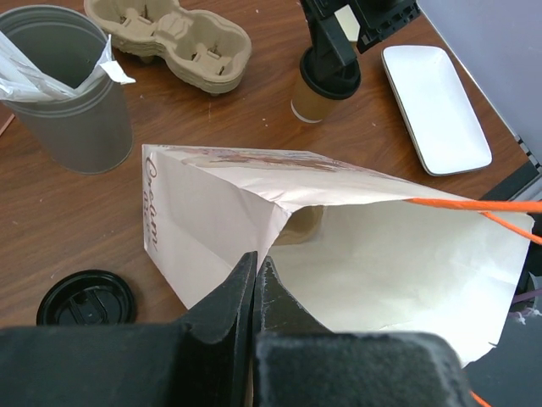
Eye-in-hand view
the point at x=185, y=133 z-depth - 467 mm.
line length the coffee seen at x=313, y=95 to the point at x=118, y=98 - 244 mm.
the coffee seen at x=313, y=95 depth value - 449 mm.
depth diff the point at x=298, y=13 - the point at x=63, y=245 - 207 mm.
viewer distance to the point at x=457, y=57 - 685 mm.
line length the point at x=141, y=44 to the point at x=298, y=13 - 306 mm.
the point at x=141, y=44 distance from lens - 423 mm.
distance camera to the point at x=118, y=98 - 344 mm.
